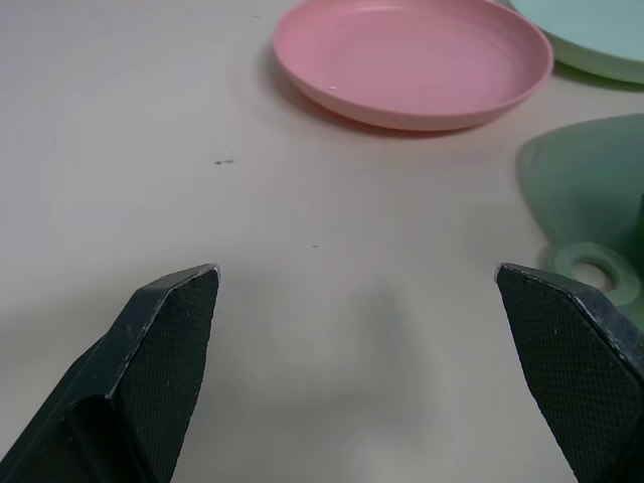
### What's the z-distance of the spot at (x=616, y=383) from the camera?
0.061 meters

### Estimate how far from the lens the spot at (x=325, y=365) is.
0.143 meters

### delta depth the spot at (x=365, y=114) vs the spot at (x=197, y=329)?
0.154 meters

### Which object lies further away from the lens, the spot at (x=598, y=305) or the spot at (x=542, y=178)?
the spot at (x=542, y=178)

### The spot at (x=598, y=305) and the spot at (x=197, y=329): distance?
0.079 meters

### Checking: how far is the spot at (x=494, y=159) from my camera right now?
0.231 meters

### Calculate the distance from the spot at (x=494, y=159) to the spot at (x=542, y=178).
0.029 meters

